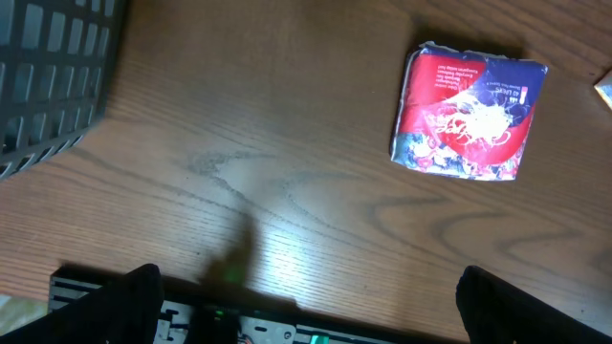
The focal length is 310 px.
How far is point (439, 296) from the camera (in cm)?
42.7
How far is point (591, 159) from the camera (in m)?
0.392
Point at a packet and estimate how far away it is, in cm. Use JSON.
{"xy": [470, 91], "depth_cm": 29.8}
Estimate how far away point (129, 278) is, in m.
0.080
